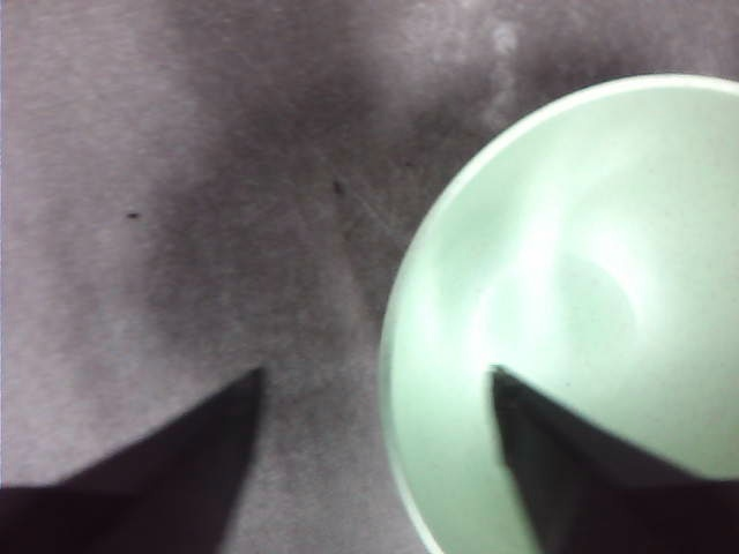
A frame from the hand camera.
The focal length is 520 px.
axial distance tip to the green bowl near [579, 290]	0.07 m
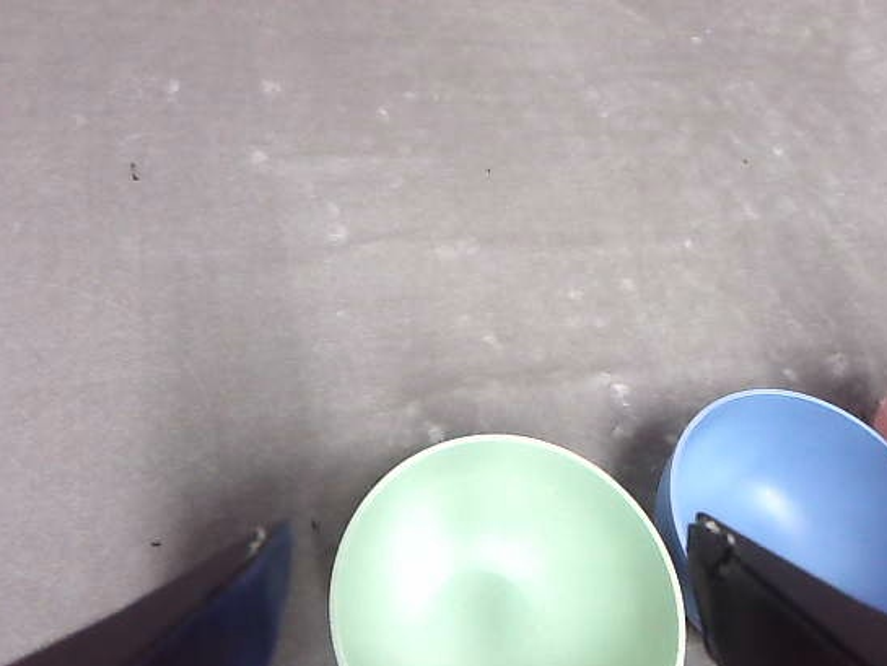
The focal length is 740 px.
axial distance tip to the green bowl near [508, 611]	0.20 m
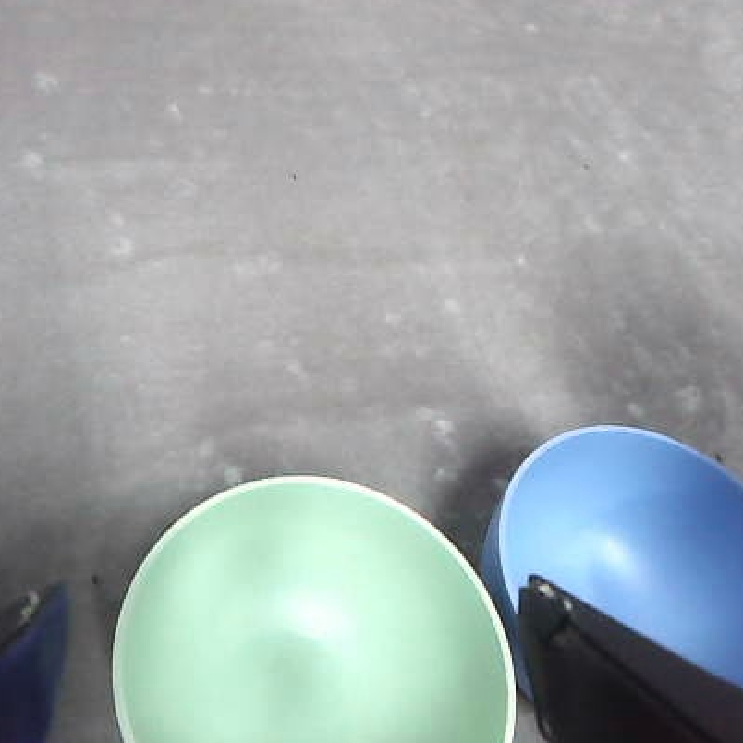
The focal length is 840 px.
axial distance tip to the blue bowl near [662, 568]	0.25 m
